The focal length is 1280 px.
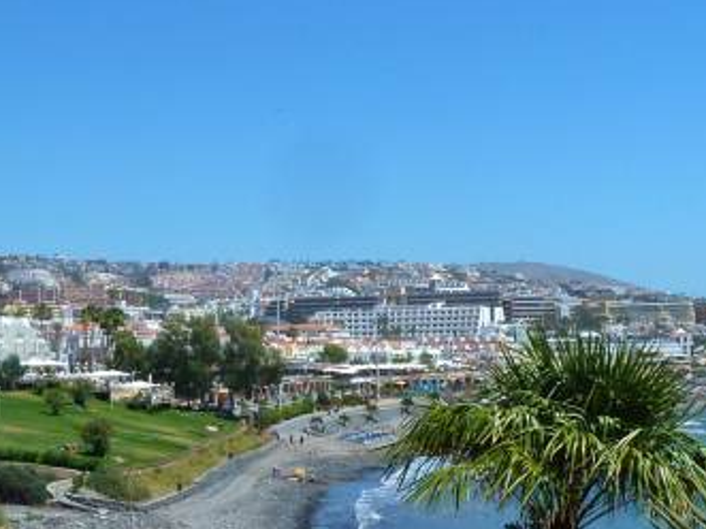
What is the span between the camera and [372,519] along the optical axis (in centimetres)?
4780

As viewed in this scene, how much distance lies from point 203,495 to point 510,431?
4579 centimetres

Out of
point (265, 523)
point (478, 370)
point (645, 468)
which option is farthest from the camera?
point (265, 523)

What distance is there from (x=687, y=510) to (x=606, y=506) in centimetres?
51

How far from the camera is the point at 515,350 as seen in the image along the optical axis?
6.80 meters

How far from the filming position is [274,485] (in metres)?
56.5

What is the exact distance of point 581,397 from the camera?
6209mm

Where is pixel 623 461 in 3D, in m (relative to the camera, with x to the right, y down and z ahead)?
(1.23, 0.90, 5.83)

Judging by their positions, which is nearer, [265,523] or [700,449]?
[700,449]

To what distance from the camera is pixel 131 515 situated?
4049 centimetres

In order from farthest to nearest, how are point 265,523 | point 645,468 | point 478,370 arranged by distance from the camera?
point 265,523 → point 478,370 → point 645,468

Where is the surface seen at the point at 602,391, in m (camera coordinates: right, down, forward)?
(1.19, 0.61, 6.17)

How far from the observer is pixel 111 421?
66.6 metres

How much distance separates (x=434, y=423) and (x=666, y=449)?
1093 millimetres

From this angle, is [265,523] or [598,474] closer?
[598,474]

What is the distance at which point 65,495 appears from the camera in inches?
1646

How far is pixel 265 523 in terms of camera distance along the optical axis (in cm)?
4437

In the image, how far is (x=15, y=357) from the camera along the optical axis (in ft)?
242

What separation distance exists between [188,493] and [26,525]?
51.4 ft

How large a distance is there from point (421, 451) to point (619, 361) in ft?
3.47

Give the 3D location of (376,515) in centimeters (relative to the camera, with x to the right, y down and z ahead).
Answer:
(92, 975, 4921)

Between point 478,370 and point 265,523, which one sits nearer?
point 478,370

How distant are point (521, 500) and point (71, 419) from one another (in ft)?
193
